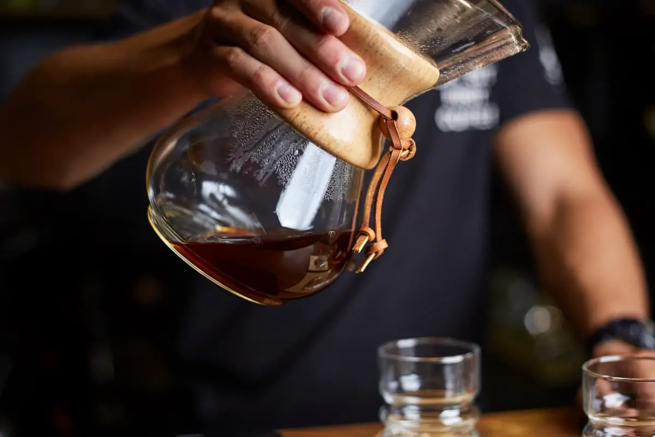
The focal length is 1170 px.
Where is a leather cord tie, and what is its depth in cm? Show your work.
Position in the image: (384, 169)
Endpoints: (362, 271), (395, 106)
Apparent size = √((395 - 362)² + (271 - 106)²) = 168 px
Actual size ≈ 10.0 cm
Distance from the camera = focal length · actual size / apparent size = 1170 · 10.0 / 168 = 69.6 cm
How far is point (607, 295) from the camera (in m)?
1.007
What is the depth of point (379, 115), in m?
0.693
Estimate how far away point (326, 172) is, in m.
0.707
